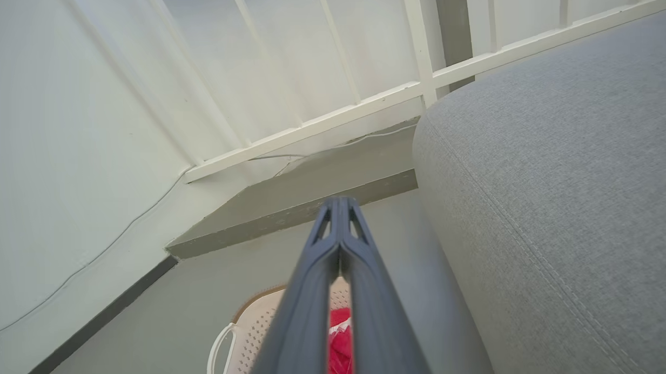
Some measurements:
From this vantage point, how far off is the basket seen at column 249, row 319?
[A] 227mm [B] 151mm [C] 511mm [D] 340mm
[C] 511mm
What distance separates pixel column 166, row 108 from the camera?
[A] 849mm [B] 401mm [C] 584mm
[A] 849mm
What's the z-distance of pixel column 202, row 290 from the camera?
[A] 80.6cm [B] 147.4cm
[A] 80.6cm
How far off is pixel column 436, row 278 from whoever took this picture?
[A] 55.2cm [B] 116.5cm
[A] 55.2cm
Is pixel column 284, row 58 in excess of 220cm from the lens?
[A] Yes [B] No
[B] No
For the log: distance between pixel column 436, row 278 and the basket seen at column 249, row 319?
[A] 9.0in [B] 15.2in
[B] 15.2in
